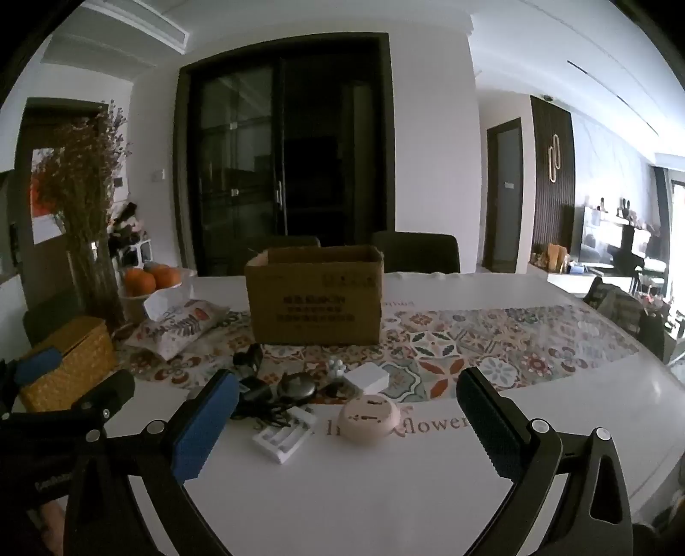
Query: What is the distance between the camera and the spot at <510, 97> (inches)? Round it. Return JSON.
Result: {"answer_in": 81}
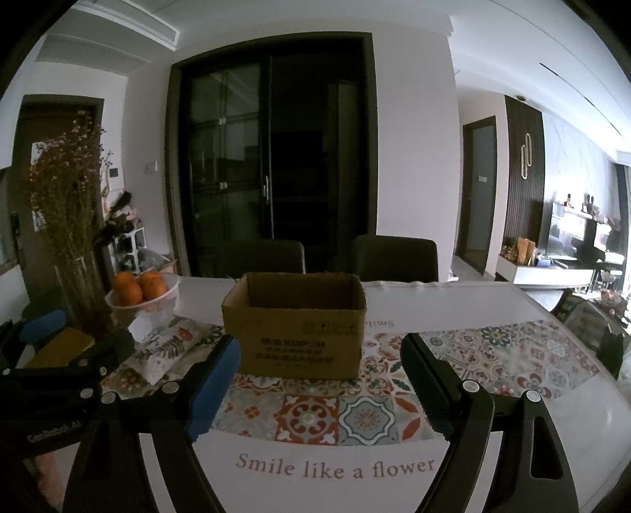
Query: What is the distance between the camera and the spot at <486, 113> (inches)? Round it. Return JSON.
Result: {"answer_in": 81}
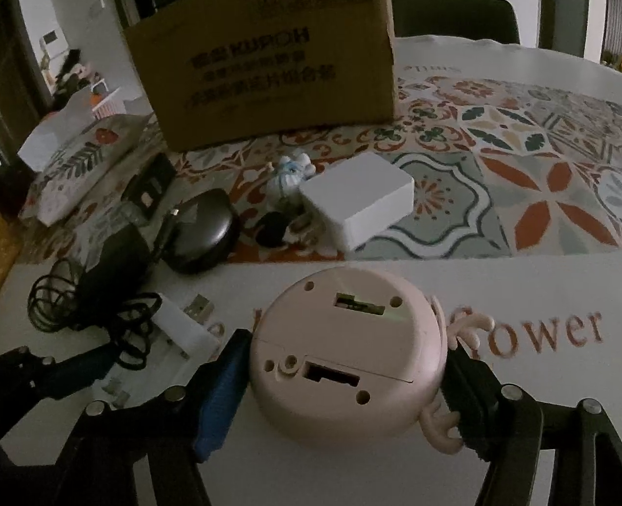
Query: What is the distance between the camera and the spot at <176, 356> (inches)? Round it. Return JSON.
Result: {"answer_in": 6}
